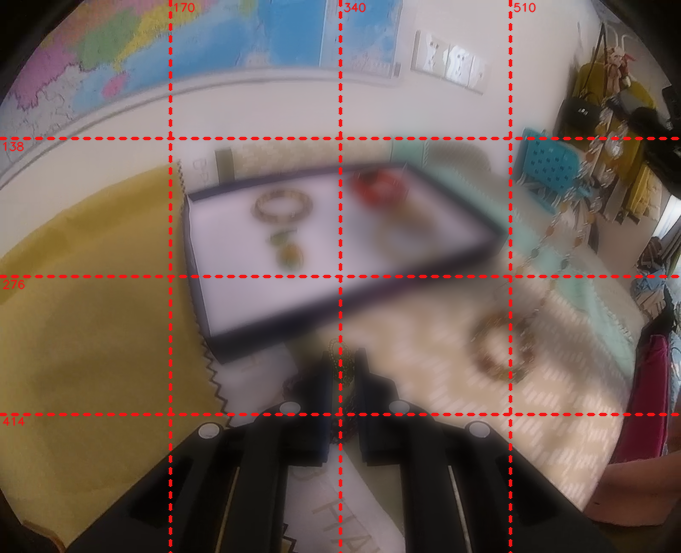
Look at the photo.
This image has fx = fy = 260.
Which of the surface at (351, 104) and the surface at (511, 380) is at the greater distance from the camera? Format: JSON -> {"value": "surface at (351, 104)"}
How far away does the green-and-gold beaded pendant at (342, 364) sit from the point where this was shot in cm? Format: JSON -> {"value_cm": 13.9}
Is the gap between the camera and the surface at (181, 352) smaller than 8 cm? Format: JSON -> {"value": false}
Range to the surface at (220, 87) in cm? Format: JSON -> {"value_cm": 22.5}
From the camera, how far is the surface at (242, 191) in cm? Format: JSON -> {"value_cm": 25.3}
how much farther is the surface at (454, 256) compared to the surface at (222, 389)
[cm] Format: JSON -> {"value_cm": 6.4}
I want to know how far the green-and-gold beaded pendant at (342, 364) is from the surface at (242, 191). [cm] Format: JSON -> {"value_cm": 21.6}
